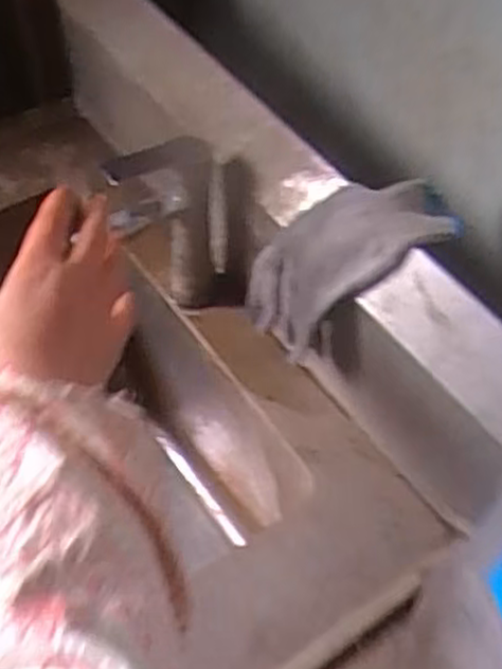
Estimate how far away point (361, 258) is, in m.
0.536
